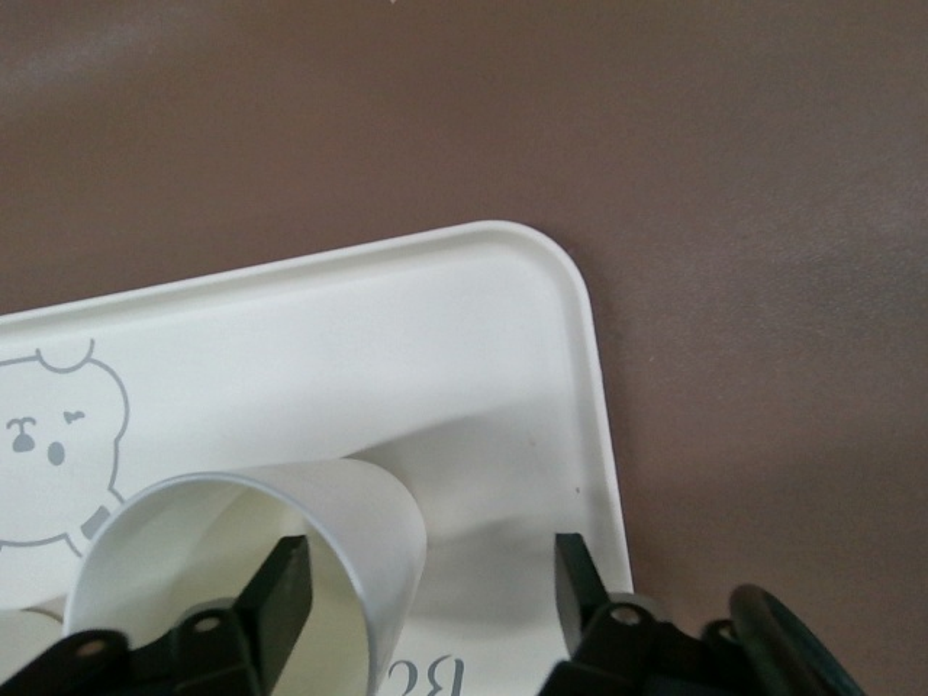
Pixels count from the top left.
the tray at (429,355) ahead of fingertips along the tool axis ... 46 mm
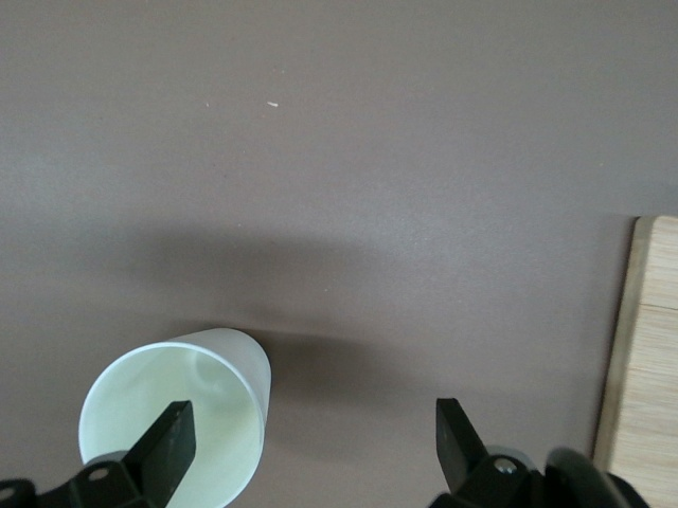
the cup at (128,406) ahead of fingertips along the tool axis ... 31 mm
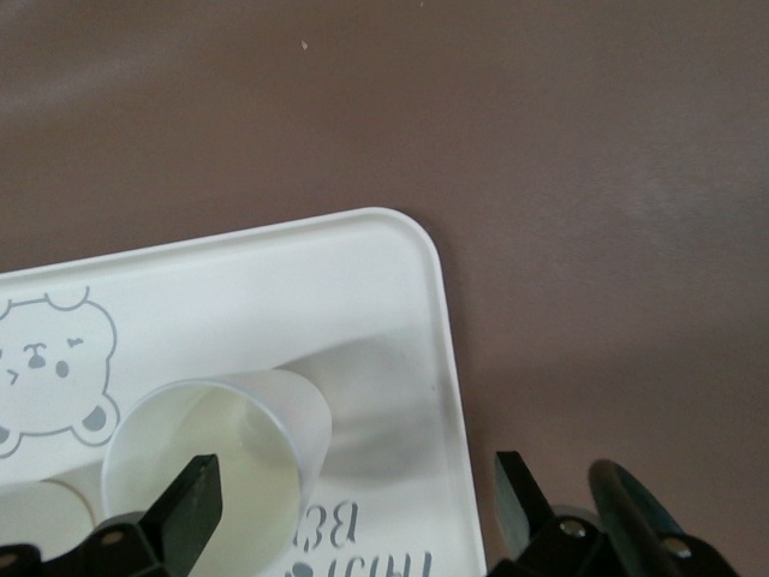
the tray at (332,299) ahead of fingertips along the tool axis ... 88 mm
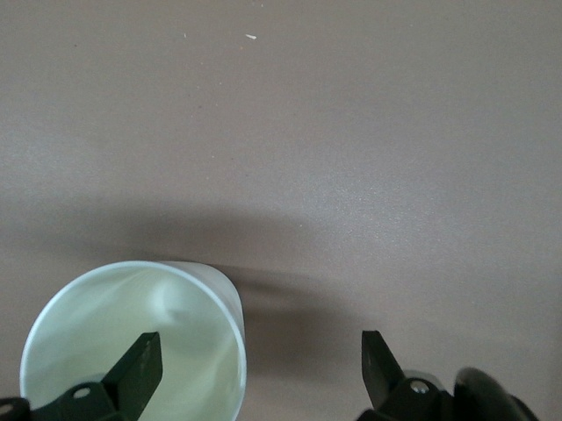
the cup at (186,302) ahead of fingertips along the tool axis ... 31 mm
